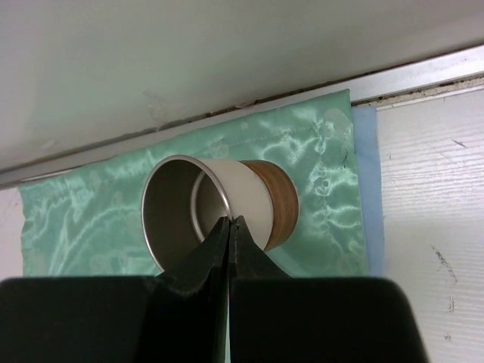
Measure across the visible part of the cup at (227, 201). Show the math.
Real span: about 10.1 cm
Endpoints: (142, 217), (294, 189)
Apparent span = sqrt((294 - 142)^2 + (217 - 189)^2) = 155 px
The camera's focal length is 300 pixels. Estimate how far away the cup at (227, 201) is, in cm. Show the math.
Depth = focal length * real span / apparent span = 300 * 10.1 / 155 = 19.5 cm
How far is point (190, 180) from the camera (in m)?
0.197
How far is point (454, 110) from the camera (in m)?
0.211
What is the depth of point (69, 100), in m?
0.301
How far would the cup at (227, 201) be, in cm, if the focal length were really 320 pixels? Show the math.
Depth = focal length * real span / apparent span = 320 * 10.1 / 155 = 20.9 cm
